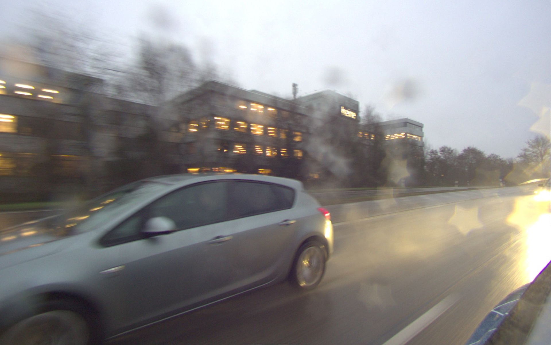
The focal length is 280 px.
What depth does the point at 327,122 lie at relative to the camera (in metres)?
34.1

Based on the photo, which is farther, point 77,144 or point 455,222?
point 77,144

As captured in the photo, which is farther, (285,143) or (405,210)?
(285,143)

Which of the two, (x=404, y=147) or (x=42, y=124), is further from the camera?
(x=404, y=147)

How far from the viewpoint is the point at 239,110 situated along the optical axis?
25.2 meters

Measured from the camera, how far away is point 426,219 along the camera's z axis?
909 centimetres

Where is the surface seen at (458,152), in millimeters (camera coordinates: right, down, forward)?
(49945, -4253, 76293)

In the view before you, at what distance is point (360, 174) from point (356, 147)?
4829mm

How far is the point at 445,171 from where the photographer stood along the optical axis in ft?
219

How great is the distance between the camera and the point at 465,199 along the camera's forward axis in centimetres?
1544

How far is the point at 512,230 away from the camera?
293 inches

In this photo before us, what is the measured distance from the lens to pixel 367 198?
16.4 metres

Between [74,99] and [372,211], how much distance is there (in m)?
19.2

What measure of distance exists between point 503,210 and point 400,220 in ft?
19.2

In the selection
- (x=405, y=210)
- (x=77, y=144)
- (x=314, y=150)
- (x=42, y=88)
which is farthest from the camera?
(x=314, y=150)

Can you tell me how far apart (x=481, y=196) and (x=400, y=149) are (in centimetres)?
4104

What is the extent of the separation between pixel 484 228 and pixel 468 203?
7.12 meters

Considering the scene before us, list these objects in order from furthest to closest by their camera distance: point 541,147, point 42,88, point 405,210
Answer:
point 541,147 → point 42,88 → point 405,210

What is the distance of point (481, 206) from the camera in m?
12.5

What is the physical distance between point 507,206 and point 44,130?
78.2 ft

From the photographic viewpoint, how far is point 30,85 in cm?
1410

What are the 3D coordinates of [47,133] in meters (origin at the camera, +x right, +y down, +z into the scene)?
(-12.40, -1.91, 15.77)

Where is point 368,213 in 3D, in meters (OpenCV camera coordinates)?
(3.53, 1.56, 10.46)
